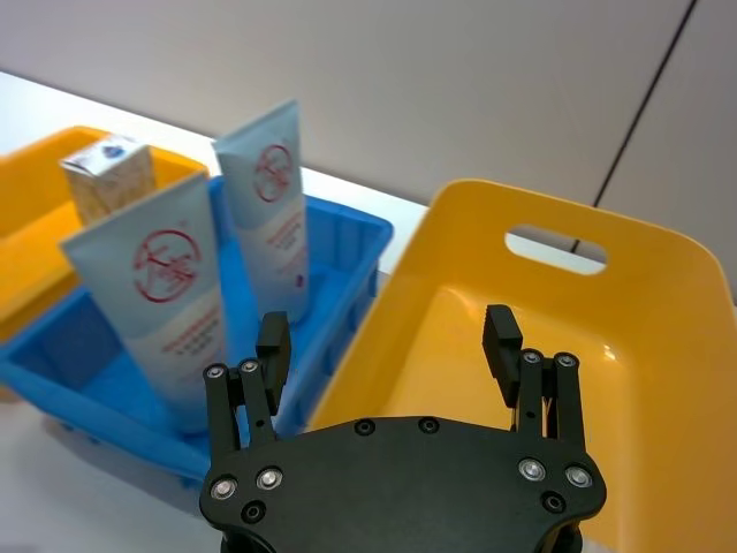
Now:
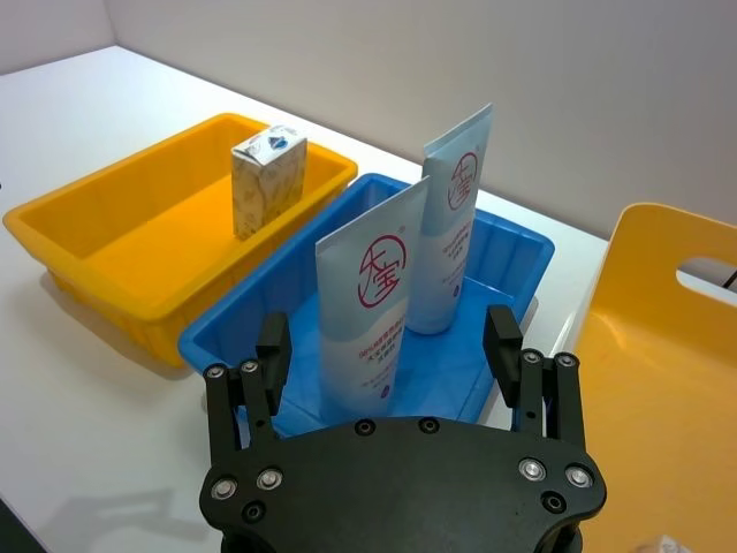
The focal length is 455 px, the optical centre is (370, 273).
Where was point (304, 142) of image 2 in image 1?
[146, 149]
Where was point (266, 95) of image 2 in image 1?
[133, 105]
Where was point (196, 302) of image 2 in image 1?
[22, 319]
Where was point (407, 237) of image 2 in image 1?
[193, 231]
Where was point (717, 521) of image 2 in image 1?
hidden
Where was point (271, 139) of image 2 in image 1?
[105, 149]
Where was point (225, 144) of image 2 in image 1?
hidden
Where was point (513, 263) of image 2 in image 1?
[364, 248]
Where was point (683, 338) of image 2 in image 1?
[524, 301]
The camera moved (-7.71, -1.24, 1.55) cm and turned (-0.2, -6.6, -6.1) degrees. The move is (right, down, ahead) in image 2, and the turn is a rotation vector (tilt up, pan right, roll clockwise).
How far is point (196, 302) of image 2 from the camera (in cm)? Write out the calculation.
Same point in image 1: (22, 319)
Lens distortion: small
Corrected for the turn = (22, 319) rotated by (0.2, 6.6, 6.1) degrees = (96, 282)
Shift in x = 96 - 196 = -100 px
Pixels from centre = 96 - 370 = -274 px
Depth = (focal length · move right - pixels from centre · move ahead) / shift = (455 · (-7.71) - (-274) · 1.55) / (-100) = (-3508.05 - (-424.7)) / (-100) = -3083.35 / (-100) = 30.8 cm
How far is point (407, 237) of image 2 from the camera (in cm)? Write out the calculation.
Same point in image 1: (193, 231)
Lens distortion: small
Corrected for the turn = (193, 231) rotated by (0.2, 6.6, 6.1) degrees = (256, 216)
Shift in x = 256 - 407 = -151 px
Pixels from centre = 256 - 370 = -114 px
Depth = (focal length · move right - pixels from centre · move ahead) / shift = (455 · (-7.71) - (-114) · 1.55) / (-151) = (-3508.05 - (-176.7)) / (-151) = -3331.35 / (-151) = 22.1 cm
